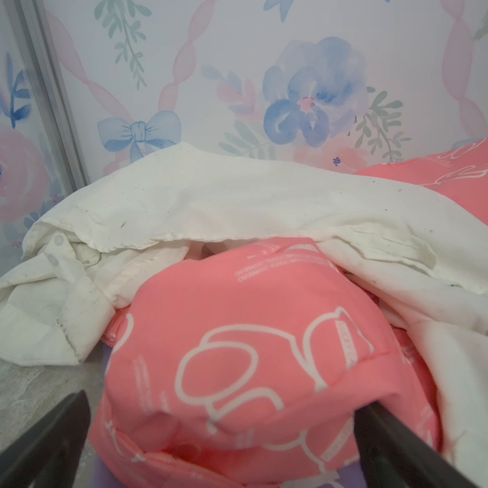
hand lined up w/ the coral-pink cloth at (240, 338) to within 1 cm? nope
